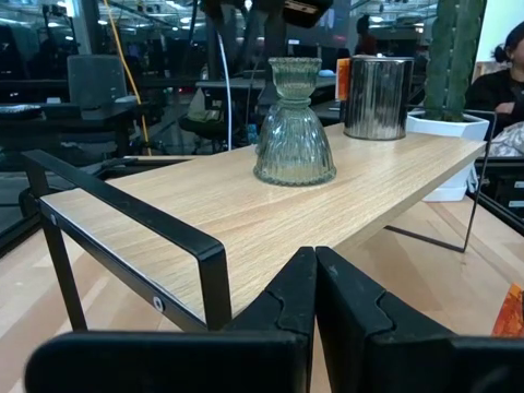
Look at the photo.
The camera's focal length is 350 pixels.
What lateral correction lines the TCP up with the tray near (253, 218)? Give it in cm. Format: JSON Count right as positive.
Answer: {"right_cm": -2.5}
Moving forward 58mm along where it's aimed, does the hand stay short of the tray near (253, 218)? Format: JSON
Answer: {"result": true}
